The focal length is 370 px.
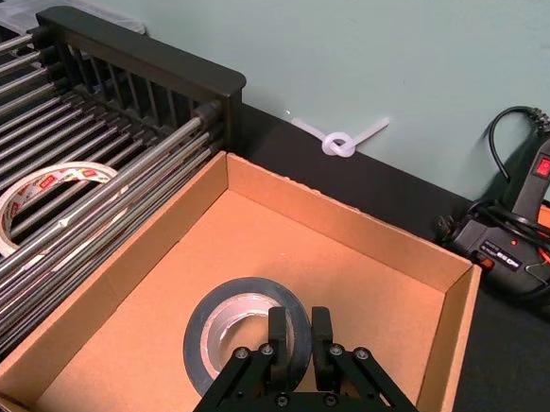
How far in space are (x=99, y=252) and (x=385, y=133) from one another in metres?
0.245

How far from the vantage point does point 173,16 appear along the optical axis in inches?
15.19

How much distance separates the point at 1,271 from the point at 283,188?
0.580 feet

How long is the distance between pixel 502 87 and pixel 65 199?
331mm

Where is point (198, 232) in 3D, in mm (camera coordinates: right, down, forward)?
(-58, 21, 287)

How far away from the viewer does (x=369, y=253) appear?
27.6cm

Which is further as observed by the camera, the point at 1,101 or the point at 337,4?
the point at 1,101

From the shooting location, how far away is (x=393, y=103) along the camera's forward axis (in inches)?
11.92

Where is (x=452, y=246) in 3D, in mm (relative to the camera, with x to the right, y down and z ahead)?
(122, 28, 252)

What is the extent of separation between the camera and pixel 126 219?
23.5 centimetres

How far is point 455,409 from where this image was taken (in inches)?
8.36

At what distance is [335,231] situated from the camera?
0.921 feet

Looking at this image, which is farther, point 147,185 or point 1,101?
point 1,101

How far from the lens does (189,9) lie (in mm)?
368

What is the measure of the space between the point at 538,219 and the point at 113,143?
33.7 centimetres

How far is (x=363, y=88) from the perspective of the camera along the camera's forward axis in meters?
0.310

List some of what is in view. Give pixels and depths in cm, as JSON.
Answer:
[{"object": "silver tape", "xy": [248, 334], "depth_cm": 23.6}]

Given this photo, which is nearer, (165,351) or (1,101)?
(165,351)
